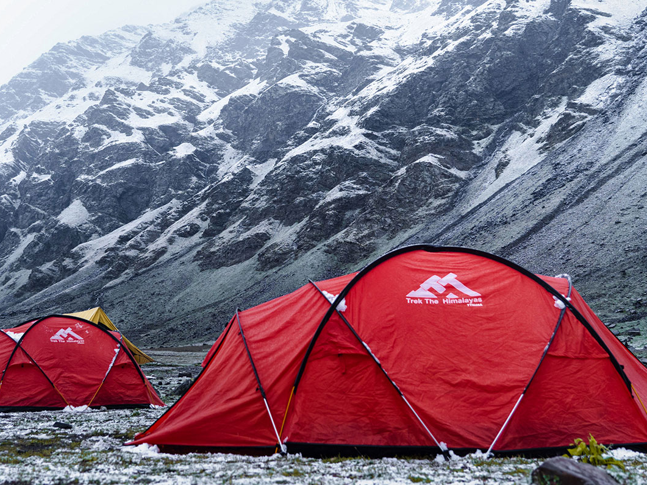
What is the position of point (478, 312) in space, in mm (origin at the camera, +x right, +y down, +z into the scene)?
(2419, 1138, 8163)

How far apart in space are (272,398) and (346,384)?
3.90 ft

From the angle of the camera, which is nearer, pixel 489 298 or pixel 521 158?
pixel 489 298

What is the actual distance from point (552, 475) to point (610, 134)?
254 feet

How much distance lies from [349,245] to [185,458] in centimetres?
7202

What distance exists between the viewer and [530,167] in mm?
76168

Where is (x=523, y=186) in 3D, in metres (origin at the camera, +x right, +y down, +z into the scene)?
(26.83, -7.78, 70.89)

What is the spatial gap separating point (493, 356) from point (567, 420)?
127 centimetres

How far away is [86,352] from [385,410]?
30.3 feet

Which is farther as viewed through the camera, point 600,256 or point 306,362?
point 600,256

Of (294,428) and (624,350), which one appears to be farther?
(624,350)

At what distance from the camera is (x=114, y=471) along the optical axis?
6114mm

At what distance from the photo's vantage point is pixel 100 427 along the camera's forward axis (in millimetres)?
9654

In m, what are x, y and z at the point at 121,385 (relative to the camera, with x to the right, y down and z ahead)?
(-5.80, 4.11, 12.78)

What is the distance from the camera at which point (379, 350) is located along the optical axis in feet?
25.8

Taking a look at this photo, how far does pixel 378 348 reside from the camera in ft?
25.8

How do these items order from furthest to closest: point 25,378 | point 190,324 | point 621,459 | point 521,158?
1. point 521,158
2. point 190,324
3. point 25,378
4. point 621,459

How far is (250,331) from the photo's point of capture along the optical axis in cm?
875

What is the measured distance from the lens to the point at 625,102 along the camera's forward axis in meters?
77.2

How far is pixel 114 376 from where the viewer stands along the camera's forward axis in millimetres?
12746

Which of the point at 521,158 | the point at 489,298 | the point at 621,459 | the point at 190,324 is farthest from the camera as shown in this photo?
the point at 521,158

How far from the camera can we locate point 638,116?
72.1 m

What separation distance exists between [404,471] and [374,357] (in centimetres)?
184
